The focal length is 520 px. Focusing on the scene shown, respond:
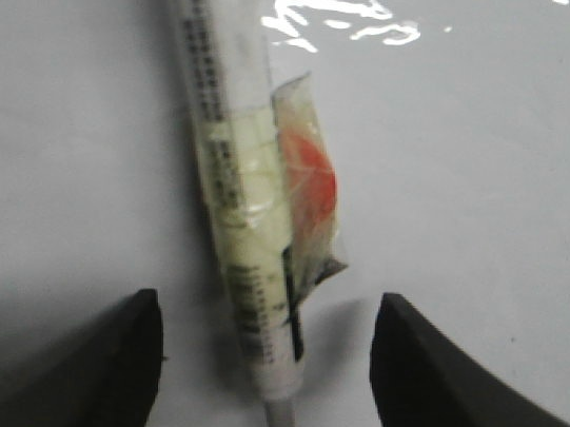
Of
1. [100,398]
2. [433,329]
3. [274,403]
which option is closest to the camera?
[100,398]

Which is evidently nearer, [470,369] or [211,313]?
[470,369]

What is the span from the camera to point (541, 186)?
0.129 meters

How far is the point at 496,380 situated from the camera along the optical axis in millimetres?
84

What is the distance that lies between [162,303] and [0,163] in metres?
0.047

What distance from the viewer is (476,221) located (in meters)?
0.131

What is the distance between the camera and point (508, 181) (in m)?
0.127

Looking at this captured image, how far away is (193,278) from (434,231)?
2.35 inches

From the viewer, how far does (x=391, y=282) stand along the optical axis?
0.438 ft

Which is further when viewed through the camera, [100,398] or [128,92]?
[128,92]

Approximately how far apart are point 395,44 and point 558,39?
3.7 cm

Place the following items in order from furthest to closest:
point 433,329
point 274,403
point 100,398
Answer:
point 274,403 → point 433,329 → point 100,398

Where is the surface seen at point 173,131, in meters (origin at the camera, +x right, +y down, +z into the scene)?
(-0.024, -0.017, 0.109)

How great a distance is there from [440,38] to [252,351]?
77 mm

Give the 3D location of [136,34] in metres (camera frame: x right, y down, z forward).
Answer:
(-0.029, -0.035, 0.100)

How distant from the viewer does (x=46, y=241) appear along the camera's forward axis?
11.4 cm

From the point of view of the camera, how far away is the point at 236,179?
9.0cm

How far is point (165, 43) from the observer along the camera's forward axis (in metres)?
0.101

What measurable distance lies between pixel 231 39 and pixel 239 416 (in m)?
0.103

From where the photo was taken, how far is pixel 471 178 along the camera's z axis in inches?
4.93

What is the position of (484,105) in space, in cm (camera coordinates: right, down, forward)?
(4.5, -2.4, 11.8)

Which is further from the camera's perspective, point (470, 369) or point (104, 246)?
point (104, 246)

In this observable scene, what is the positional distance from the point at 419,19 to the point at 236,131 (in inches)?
1.94
